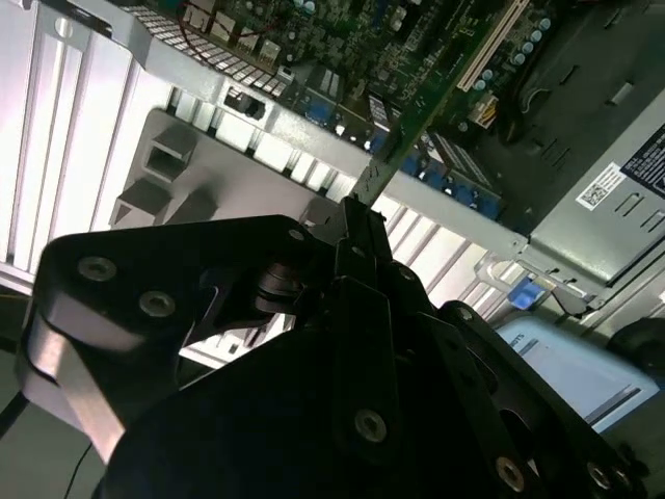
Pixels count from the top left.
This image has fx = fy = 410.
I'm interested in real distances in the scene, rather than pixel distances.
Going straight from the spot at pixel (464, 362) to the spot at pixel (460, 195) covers 18.1 cm.
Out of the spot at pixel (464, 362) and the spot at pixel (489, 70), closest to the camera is the spot at pixel (464, 362).
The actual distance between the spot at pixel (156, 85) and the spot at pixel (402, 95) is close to 21.7 cm.
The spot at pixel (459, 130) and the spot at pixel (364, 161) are 17.5 cm apart.
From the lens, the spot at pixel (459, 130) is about 35.2 cm away.
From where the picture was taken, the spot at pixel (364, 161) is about 21.4 cm away.
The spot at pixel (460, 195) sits 25.5 cm from the camera.
